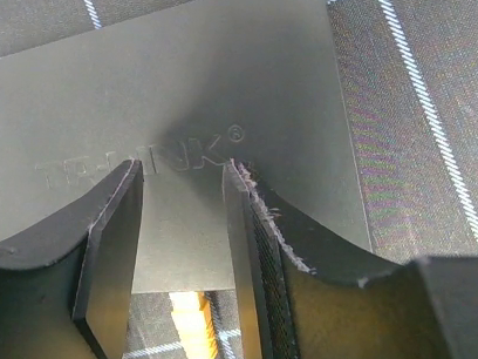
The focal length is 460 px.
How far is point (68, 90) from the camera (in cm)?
17.1
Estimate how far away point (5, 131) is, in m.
0.182
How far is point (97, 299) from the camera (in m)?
0.083
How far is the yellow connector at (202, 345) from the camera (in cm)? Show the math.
Real size ≈ 1.3 cm
Edge pixels: (184, 348), (216, 343)
Size in the image = √((216 − 184)² + (348 − 343)²) = 32 px
Depth = focal length × real size ÷ size in the image = 460 × 1.3 ÷ 32 = 18.7 cm
